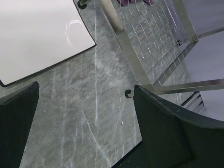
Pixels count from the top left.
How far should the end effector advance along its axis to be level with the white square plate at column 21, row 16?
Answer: Approximately 188 millimetres.
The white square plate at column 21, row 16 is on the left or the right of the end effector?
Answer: Left.
